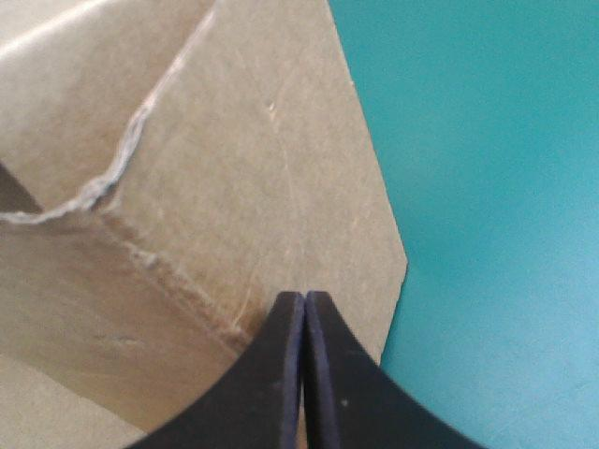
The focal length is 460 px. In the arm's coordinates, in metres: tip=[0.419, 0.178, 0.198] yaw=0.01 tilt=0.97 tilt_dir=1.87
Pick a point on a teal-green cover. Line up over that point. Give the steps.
Teal-green cover: pixel (479, 91)
Going straight down, the gripper lands at: (397, 399)
Offset right in the picture ≈ 0.068 m
Offset up in the picture ≈ 0.177 m
Picture right, in the arm's axes = (cos(yaw), sin(yaw)) = (cos(0.01), sin(0.01)) = (1.000, 0.010)
Picture up, in the arm's axes = (-sin(yaw), cos(yaw)) = (-0.010, 1.000)
Move = offset right × picture right + offset up × picture up = 0.068 × (1.000, 0.010) + 0.177 × (-0.010, 1.000) = (0.066, 0.178) m
Goal = tip + move = (0.419, 0.178) + (0.066, 0.178) = (0.485, 0.356) m
Length of the move = √(0.066² + 0.178²) = 0.190 m
Lined up before moving (within 0.02 m)? 0.190 ≥ 0.02, so no
